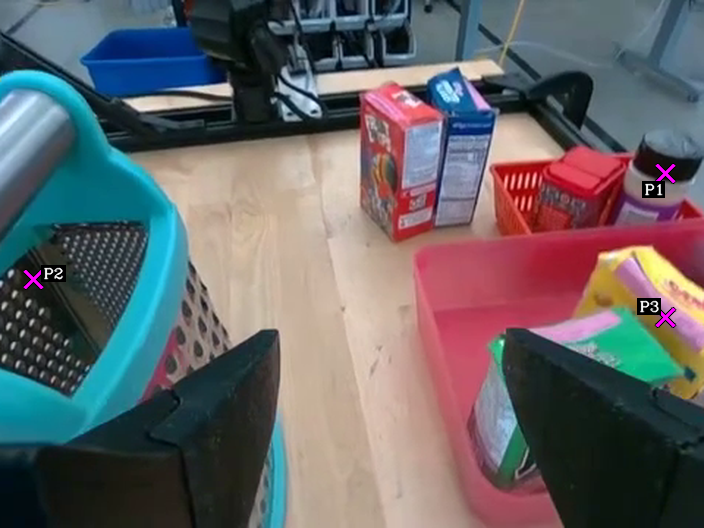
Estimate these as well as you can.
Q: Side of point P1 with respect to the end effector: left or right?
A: I'd say right.
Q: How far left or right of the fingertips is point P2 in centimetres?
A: For point P2: 14.9 cm to the left.
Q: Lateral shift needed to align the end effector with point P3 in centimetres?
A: 14.2 cm to the right, roughly.
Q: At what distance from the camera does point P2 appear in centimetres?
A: Roughly 20.9 cm.
